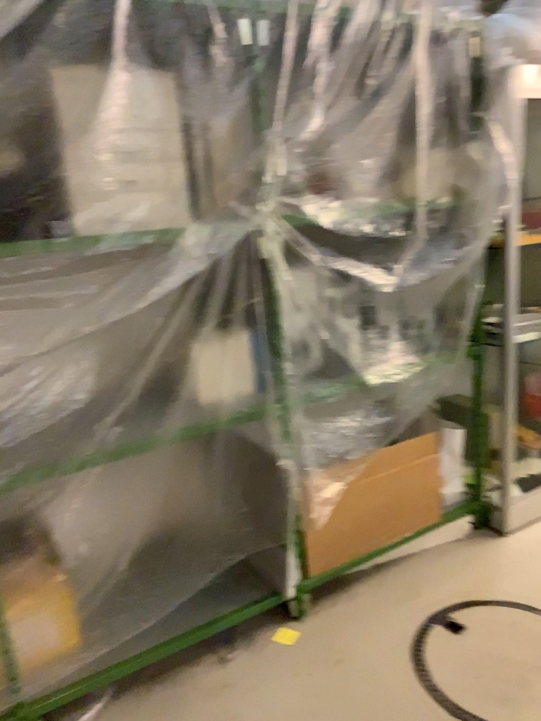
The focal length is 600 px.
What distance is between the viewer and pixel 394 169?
2.49m

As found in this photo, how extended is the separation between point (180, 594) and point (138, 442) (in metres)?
0.57

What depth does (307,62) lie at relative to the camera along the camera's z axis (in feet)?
6.13

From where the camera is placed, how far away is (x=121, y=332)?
5.93 feet

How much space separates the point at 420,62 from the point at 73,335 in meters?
1.57

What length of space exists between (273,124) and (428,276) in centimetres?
78

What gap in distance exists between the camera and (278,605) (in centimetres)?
235

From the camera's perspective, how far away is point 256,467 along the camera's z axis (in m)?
2.12

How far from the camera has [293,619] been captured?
2320mm

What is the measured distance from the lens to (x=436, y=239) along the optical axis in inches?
88.6

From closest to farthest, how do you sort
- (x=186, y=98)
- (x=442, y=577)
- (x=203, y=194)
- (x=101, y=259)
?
1. (x=101, y=259)
2. (x=186, y=98)
3. (x=203, y=194)
4. (x=442, y=577)

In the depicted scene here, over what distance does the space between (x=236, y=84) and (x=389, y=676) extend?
6.48 ft

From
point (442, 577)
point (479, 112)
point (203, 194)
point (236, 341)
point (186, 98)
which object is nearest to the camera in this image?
point (186, 98)

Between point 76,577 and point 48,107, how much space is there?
131 centimetres

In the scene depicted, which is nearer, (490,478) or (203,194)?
(203,194)

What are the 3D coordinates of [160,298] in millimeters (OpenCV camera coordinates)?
(-330, -164, 1819)

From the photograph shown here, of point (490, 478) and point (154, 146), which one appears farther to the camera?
point (490, 478)

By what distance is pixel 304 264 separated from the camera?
205 centimetres

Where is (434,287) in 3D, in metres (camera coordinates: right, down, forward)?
(0.61, -0.24, 2.23)

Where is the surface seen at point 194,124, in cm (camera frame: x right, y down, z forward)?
(-23, -71, 187)

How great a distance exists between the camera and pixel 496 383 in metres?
3.10

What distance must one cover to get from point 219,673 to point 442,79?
2.27 m

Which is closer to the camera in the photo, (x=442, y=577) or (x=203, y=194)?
(x=203, y=194)
